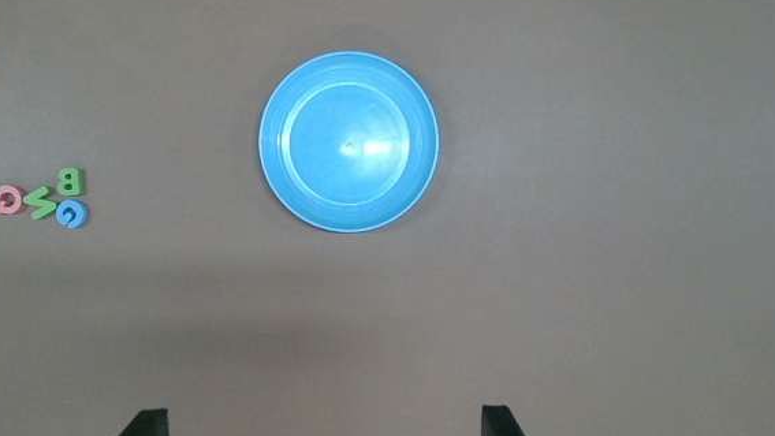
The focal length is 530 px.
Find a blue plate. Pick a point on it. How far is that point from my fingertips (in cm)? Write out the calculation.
Where the fingertips would meet: at (325, 416), depth: about 16.4 cm
Blue plate: at (349, 131), depth: about 59.9 cm
Ahead = object depth - fingertip depth = 59.9 - 16.4 = 43.5 cm
Right of the fingertips: about -0.1 cm
Down from the fingertips: about -16.3 cm
Distance = sqrt(ahead^2 + right^2 + down^2) = sqrt(43.5^2 + (-0.1)^2 + (-16.3)^2) = 46.5 cm
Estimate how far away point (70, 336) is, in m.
0.621
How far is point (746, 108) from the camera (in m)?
0.598
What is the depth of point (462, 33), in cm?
59.8
